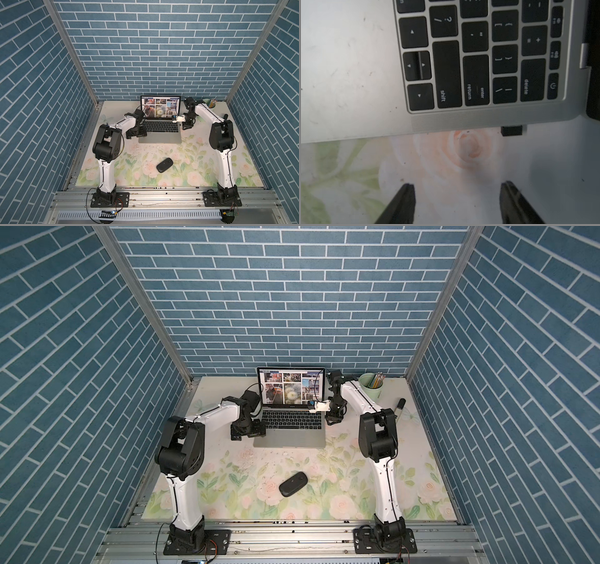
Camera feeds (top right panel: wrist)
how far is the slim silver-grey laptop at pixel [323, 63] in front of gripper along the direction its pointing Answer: 4.2 centimeters from the fingertips.
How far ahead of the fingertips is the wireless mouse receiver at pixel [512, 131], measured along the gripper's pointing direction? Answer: About 4.1 centimeters.
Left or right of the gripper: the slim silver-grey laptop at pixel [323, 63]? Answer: My answer: left.
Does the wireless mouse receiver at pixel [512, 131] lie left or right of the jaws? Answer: The wireless mouse receiver at pixel [512, 131]? right.
